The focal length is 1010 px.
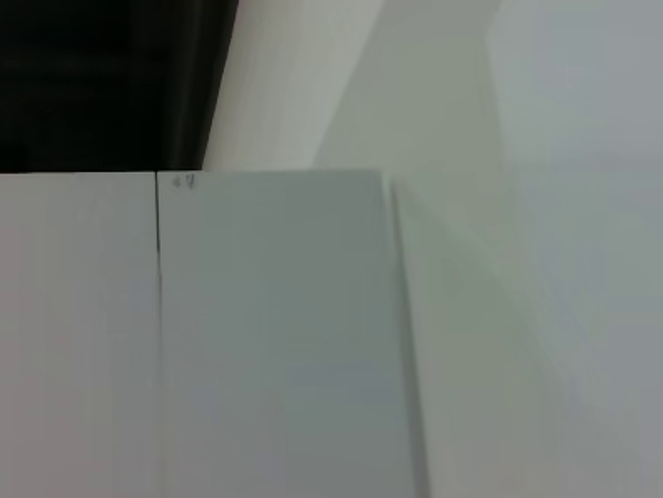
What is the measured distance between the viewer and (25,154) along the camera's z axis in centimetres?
514.0

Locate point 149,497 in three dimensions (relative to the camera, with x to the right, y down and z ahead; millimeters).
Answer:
(-242, 332, 1379)

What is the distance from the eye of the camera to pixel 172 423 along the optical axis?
1418 mm

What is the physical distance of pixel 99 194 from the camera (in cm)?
153.5

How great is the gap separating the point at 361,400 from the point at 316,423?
0.239 ft

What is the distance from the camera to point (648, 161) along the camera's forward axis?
2.737 ft

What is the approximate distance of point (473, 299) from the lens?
4.017 feet

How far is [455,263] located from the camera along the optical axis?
4.227 feet

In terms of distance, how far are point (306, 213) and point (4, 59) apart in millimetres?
3682

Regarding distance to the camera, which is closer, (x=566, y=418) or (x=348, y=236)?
(x=566, y=418)

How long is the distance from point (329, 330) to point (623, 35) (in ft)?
2.413

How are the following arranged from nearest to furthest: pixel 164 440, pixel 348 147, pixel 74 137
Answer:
pixel 164 440 < pixel 348 147 < pixel 74 137

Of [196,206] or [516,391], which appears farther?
[196,206]

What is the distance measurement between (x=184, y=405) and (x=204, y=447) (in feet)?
0.215

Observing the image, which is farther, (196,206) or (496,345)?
(196,206)

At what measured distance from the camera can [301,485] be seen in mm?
1401

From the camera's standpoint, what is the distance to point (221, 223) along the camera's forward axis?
5.049ft

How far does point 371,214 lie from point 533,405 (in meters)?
0.574

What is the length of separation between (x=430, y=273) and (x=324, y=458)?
0.981 ft

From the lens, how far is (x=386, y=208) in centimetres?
157.1

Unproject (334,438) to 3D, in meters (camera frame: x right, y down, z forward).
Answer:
(0.005, 0.268, 1.428)

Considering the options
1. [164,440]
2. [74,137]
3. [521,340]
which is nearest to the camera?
[521,340]

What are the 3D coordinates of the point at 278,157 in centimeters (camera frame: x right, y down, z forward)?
(-12.8, -21.9, 244.7)
